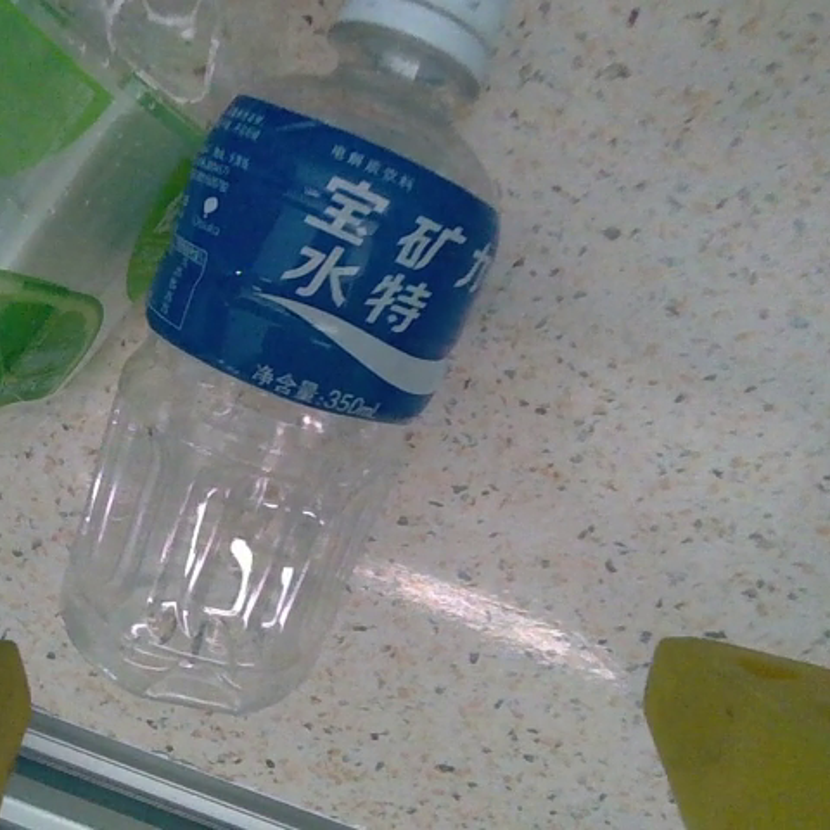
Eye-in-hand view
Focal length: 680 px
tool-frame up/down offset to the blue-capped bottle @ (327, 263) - 1.8 inches up
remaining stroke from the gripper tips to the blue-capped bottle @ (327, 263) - 1.9 inches
